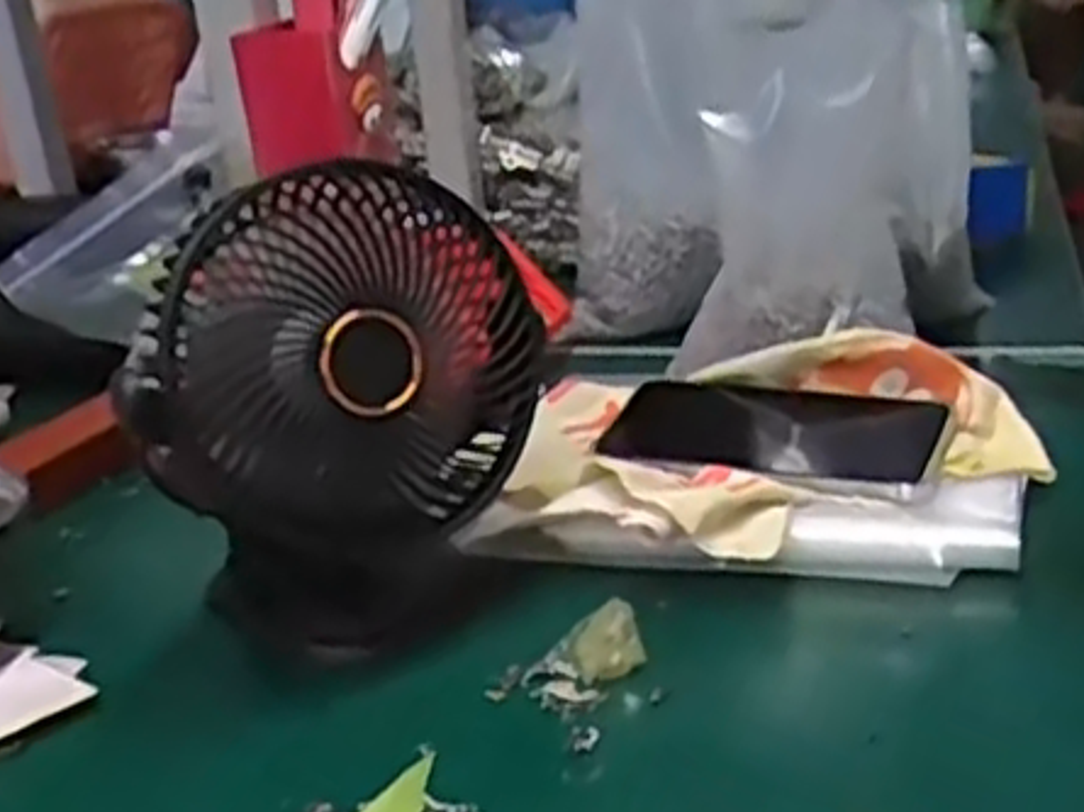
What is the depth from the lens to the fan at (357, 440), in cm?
56.5
